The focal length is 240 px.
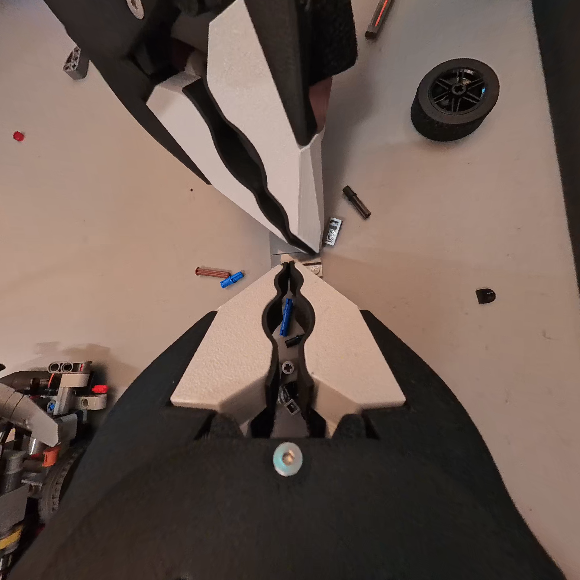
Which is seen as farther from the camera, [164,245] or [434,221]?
[164,245]

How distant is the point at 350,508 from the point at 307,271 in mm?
92

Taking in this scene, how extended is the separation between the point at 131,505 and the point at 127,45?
0.430ft

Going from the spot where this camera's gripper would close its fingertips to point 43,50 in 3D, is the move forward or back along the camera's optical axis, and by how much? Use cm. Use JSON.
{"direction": "forward", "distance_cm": 7.7}

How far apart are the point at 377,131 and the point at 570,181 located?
108 mm

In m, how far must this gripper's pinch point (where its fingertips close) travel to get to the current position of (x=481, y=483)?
0.12

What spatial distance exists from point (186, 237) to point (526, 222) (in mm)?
212

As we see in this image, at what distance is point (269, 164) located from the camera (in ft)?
0.33

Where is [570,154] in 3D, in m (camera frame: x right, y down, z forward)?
(0.152, -0.074, 0.132)

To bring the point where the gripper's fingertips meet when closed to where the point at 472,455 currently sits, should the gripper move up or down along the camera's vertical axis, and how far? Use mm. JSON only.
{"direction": "down", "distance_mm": 52}

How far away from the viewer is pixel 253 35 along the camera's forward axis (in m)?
0.07

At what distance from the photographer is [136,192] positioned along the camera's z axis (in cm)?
18.9

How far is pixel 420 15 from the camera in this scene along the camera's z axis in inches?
6.48

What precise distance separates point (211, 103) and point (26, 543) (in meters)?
0.24

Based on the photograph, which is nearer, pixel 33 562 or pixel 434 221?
pixel 33 562

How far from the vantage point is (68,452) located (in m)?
0.14

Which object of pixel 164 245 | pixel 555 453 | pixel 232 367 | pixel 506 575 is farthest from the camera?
pixel 164 245

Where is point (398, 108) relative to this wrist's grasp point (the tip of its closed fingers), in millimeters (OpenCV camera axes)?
(71, -103, 8)

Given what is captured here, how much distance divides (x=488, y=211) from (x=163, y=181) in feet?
0.72

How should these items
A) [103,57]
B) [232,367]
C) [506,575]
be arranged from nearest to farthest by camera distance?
1. [506,575]
2. [232,367]
3. [103,57]

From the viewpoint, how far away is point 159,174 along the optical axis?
0.19 meters

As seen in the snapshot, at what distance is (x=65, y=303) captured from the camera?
0.19 meters

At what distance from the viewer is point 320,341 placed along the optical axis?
0.08 metres

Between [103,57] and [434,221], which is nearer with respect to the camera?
[103,57]

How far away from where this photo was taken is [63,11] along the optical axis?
0.08m

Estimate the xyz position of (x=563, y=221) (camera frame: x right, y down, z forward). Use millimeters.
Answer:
(150, -38, 134)

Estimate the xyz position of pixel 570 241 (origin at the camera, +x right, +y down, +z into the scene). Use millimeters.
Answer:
(152, -26, 132)
